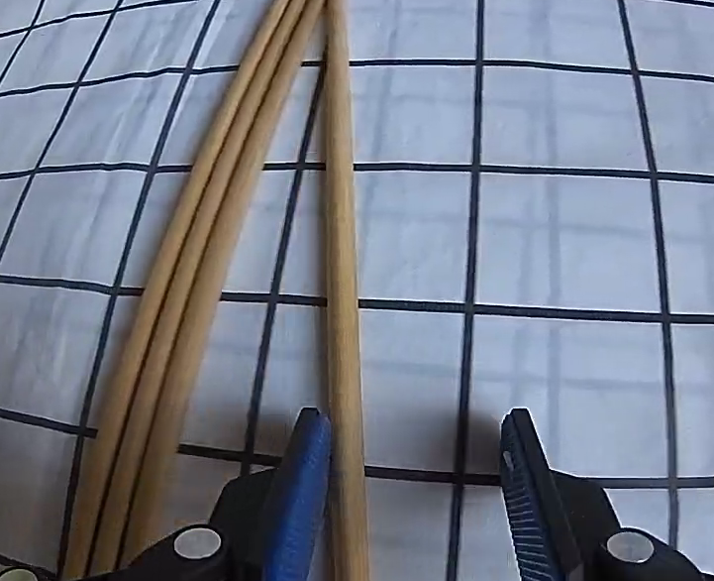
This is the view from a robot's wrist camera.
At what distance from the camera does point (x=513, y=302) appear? 0.136 metres.
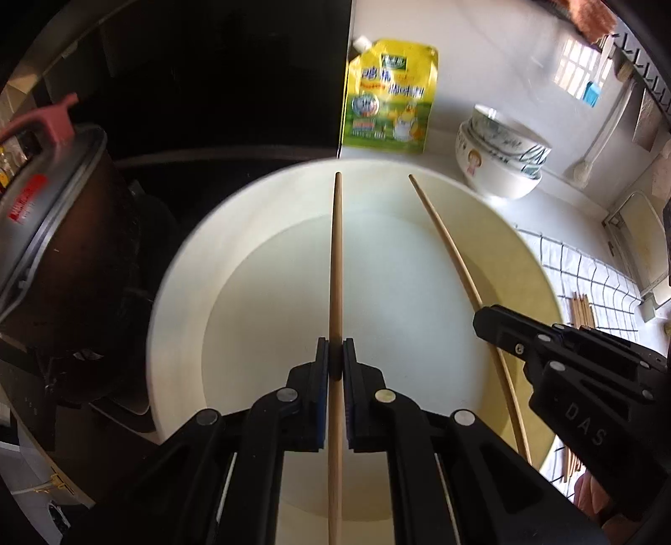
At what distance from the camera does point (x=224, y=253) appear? 0.182 metres.
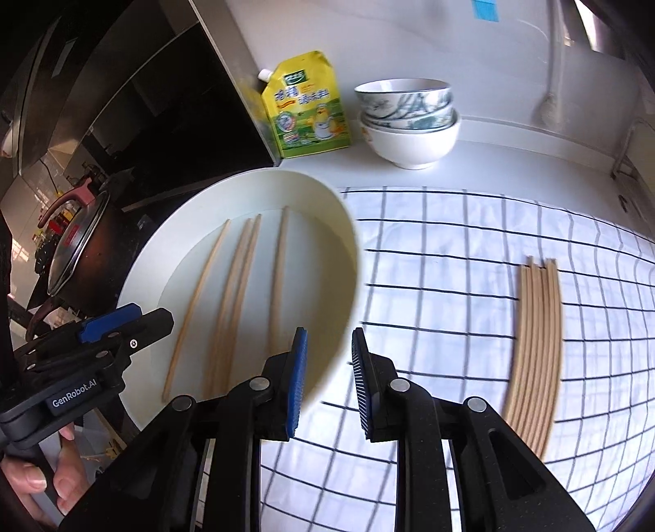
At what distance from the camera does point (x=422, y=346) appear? 0.196 metres.
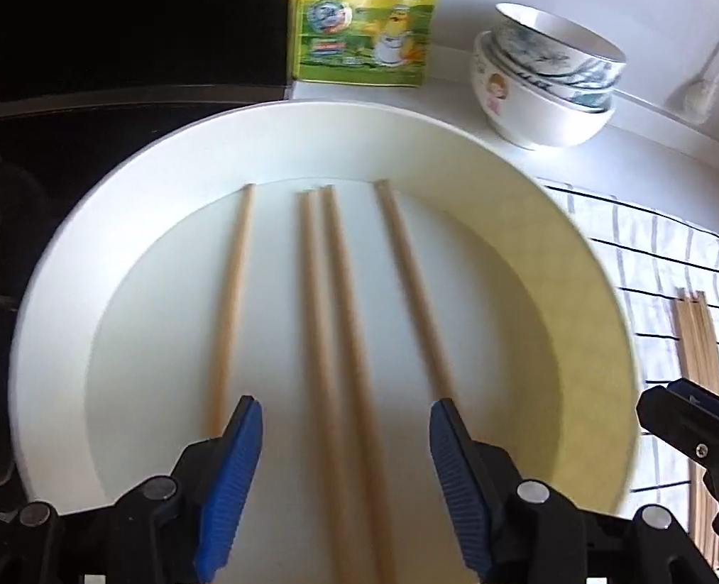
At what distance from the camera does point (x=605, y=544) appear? 0.064 metres.
